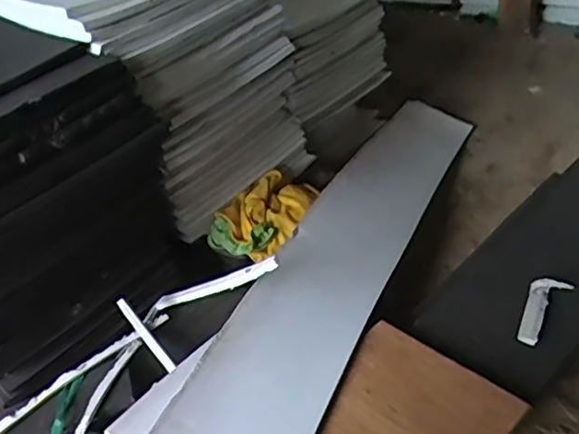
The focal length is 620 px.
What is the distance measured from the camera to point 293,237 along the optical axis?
971mm

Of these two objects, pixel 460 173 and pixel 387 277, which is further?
pixel 460 173

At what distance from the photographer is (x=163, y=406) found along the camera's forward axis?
2.432 feet

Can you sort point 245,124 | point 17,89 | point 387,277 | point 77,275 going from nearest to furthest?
point 17,89 < point 77,275 < point 387,277 < point 245,124

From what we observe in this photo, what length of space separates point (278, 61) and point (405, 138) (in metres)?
0.367

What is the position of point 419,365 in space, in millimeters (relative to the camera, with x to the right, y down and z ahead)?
(166, 190, 794)

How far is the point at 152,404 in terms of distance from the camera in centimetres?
75.2

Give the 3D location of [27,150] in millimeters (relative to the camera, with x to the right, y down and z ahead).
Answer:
(-288, -73, 683)

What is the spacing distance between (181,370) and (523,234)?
22.56 inches

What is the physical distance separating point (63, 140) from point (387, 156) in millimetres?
628

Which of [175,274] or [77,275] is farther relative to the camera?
[175,274]

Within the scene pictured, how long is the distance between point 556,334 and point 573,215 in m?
0.251

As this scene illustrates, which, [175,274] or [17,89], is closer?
[17,89]

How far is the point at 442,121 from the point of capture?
53.49 inches

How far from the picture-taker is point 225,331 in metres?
0.827

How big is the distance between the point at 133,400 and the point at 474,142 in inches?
36.18

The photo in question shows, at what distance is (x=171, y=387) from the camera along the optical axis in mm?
762

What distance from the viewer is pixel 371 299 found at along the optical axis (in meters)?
0.877

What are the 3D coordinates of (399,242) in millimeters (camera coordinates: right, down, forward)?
(178, 41, 1006)

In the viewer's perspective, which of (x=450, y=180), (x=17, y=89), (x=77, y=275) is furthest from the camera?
(x=450, y=180)

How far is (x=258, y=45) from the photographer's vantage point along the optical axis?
3.181 feet

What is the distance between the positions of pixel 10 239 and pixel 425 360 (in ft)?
1.733

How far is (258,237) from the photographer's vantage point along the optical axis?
96.5 centimetres
